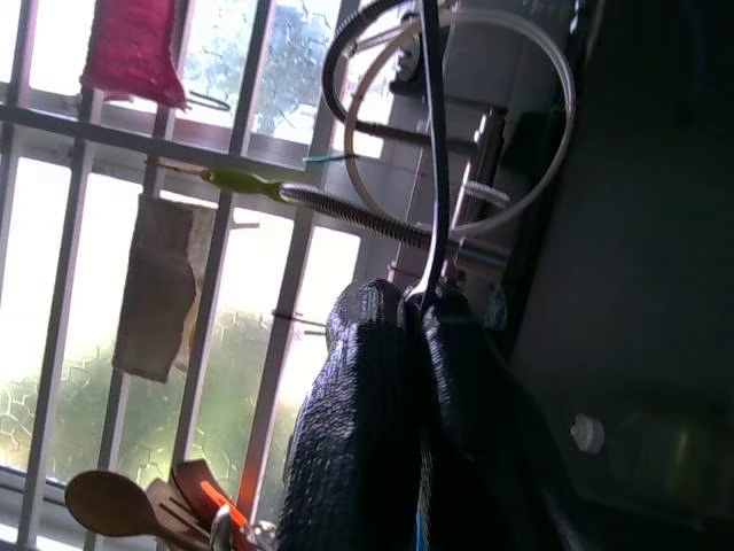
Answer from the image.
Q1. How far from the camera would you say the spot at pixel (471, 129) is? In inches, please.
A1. 18.8 in.

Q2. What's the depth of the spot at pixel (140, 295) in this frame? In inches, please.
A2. 22.8 in.

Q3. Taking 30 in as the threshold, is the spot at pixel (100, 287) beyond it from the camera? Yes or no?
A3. No.

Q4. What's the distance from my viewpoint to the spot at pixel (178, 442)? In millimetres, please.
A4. 603 mm.

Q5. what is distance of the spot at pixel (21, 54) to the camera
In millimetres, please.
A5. 592 mm.

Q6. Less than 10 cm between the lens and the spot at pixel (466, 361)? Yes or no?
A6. Yes.

